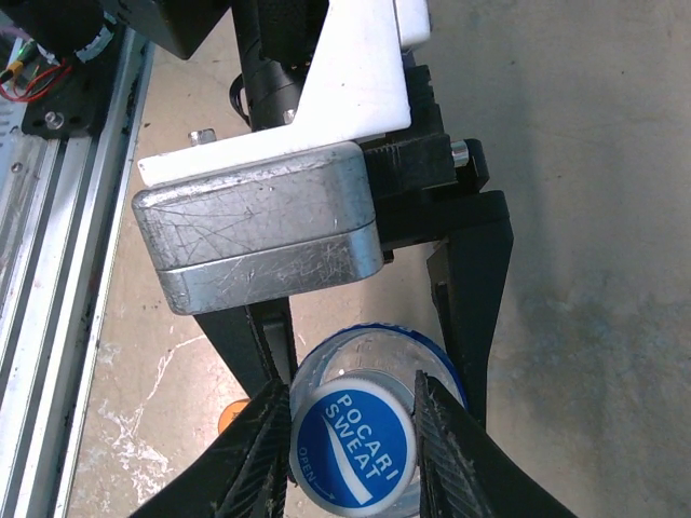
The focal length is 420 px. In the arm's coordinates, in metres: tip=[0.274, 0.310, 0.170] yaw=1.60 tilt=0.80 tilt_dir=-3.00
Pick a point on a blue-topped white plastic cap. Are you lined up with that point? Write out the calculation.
Blue-topped white plastic cap: at (353, 458)
Going straight down, the gripper lands at: (352, 400)
Error right in the image ≈ 0.000 m
Error up in the image ≈ -0.013 m
Image right, in the arm's axes = (cos(yaw), sin(yaw)) = (cos(1.60), sin(1.60)) = (-0.029, 1.000)
Image up, in the arm's axes = (-sin(yaw), cos(yaw)) = (-1.000, -0.029)
Move = error right · image right + error up · image up = 0.000 · (-0.029, 1.000) + (-0.013) · (-1.000, -0.029) = (0.013, 0.000) m
Goal = tip + move = (0.274, 0.310) + (0.013, 0.000) = (0.287, 0.310) m
Length of the move = √(0.013² + 0.000²) = 0.013 m
Lined up (within 0.02 m)? 0.013 < 0.02, so yes
